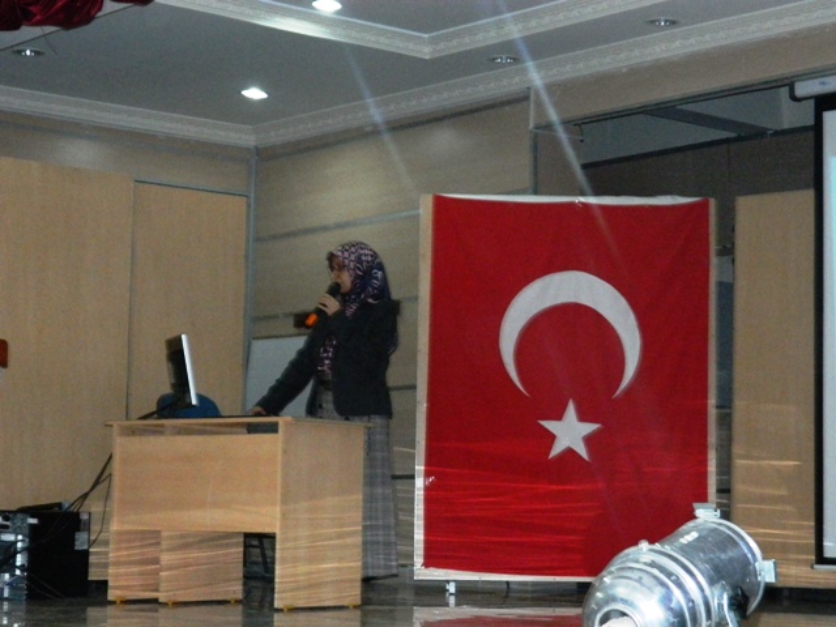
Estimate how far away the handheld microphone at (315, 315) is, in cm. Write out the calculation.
Edge pixels: (339, 284), (307, 328)
Physical size parallel to the image plane ≈ 24.3 cm
Apparent size = √((339 − 307)² + (328 − 284)²) = 54 px
Focal length ≈ 2030 px
Depth = focal length × physical size ÷ apparent size = 2030 × 24.3 ÷ 54 = 913.5 cm
